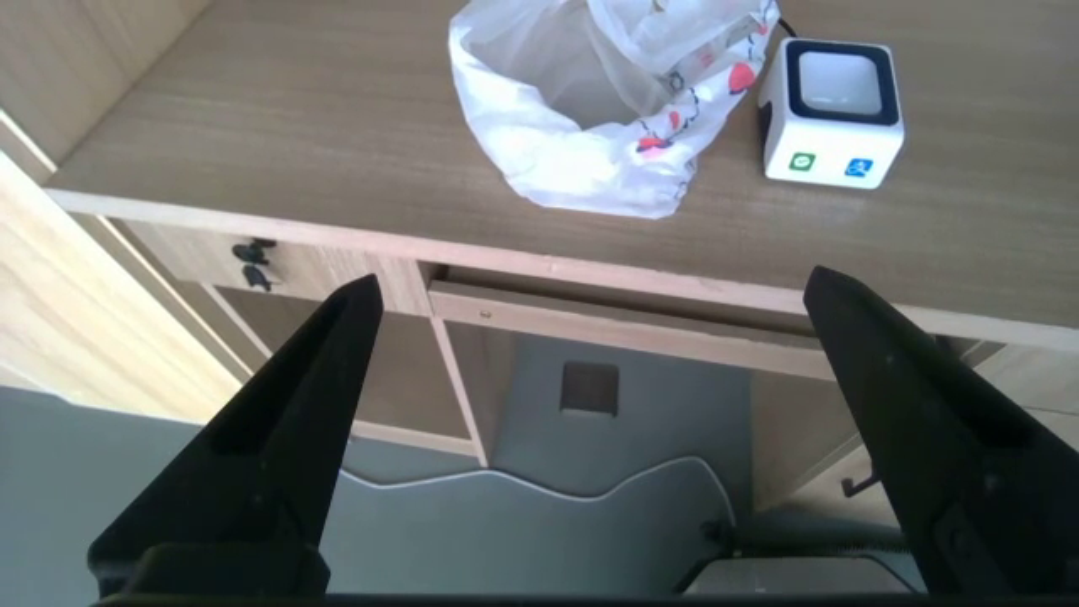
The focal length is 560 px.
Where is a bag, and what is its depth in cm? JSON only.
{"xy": [601, 83], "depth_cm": 53.9}
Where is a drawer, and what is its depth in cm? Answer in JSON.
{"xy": [305, 268], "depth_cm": 53.9}
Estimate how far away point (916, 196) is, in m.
0.474
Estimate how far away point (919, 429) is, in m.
0.092
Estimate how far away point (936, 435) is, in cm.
8.8
